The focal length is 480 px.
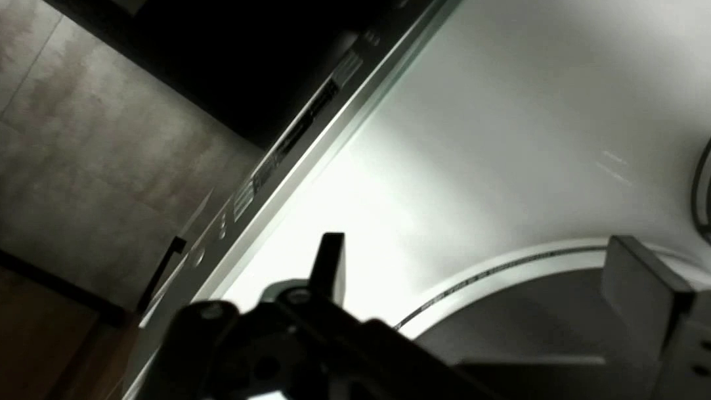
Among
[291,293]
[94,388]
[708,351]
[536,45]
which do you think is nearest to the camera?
[708,351]

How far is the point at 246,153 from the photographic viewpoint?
3.911 ft

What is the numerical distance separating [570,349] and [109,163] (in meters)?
1.10

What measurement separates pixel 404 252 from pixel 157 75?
88.7 centimetres

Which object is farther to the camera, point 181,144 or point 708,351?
point 181,144

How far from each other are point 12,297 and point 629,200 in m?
1.30

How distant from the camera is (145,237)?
4.096 feet

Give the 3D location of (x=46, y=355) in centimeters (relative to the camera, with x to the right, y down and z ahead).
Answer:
(-67.9, 34.2, 110.5)

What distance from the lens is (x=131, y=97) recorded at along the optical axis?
1.12 metres

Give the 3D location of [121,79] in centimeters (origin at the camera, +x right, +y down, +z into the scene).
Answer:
(-51.8, -26.7, 110.3)

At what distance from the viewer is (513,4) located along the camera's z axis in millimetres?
305

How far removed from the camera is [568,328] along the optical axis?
0.39 m

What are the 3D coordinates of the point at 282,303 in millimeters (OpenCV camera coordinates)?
(-17, 24, 113)

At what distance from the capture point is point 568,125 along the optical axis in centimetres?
34.0

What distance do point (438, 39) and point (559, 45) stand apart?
0.276 feet

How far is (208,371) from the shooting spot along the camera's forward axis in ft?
0.30

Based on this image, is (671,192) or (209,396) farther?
(671,192)

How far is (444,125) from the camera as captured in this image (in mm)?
329

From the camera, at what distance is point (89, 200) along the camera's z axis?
120.1 cm

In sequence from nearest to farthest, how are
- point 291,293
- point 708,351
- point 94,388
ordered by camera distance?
point 708,351 < point 291,293 < point 94,388

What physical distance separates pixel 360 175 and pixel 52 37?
102.2 cm

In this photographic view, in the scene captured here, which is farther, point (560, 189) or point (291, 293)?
point (560, 189)

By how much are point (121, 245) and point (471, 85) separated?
45.71 inches
